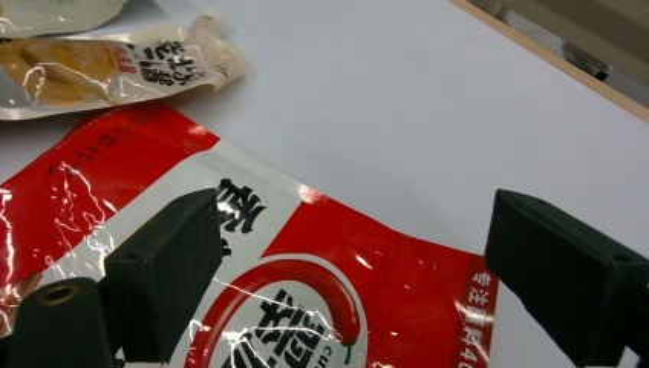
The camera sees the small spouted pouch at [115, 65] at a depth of 17.7 cm.
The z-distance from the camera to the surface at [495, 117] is 26.7 cm.
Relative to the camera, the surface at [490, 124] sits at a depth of 26.0 cm.
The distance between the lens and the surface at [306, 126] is 21.4 cm.
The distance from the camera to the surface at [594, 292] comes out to 6.5 cm.
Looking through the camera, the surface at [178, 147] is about 16.5 cm away.
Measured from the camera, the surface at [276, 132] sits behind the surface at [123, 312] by 14.2 cm.
